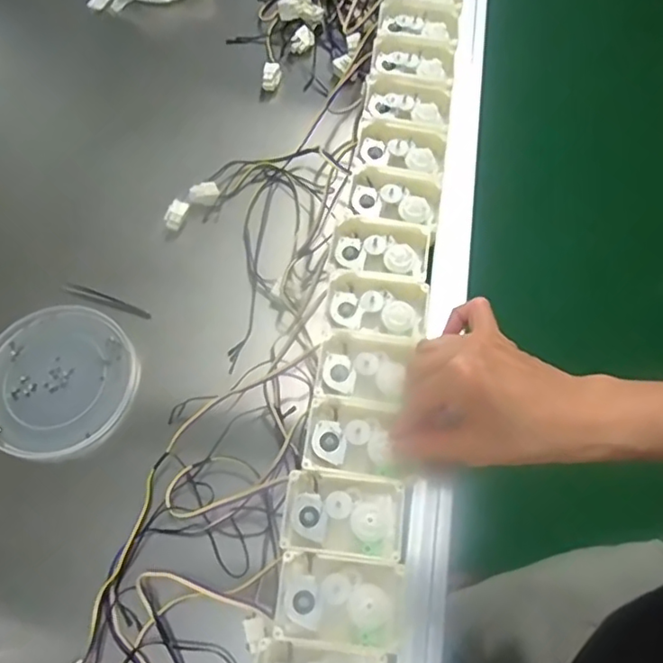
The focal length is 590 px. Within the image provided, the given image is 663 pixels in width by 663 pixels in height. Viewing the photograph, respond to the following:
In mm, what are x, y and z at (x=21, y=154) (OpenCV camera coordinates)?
(-637, -364, 1217)

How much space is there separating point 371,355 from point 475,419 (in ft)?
0.372

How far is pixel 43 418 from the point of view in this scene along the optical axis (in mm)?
589

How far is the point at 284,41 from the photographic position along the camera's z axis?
0.831m

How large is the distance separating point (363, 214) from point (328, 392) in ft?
0.520

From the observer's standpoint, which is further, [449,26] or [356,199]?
[449,26]

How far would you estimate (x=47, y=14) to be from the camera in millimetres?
1184

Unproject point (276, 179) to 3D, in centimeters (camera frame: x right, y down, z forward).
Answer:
(-6.7, -18.3, 71.4)

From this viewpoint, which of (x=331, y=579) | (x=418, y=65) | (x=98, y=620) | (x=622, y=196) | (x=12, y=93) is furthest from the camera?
(x=12, y=93)

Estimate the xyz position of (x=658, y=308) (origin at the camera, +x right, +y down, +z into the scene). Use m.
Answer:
(0.387, -0.027, 0.699)

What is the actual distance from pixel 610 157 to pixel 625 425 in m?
0.411

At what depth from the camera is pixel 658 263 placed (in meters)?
0.676

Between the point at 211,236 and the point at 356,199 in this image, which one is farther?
the point at 211,236

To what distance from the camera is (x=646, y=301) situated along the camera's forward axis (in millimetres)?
708

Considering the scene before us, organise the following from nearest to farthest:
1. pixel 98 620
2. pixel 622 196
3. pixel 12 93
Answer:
pixel 98 620
pixel 622 196
pixel 12 93

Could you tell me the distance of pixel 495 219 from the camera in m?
0.757

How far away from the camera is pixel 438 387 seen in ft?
1.157

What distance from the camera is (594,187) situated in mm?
669

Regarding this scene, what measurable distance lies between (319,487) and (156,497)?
19.7 cm

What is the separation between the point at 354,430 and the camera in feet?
1.360

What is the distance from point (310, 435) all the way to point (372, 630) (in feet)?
0.423

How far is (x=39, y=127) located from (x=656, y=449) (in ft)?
4.244

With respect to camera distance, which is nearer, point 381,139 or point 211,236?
point 381,139
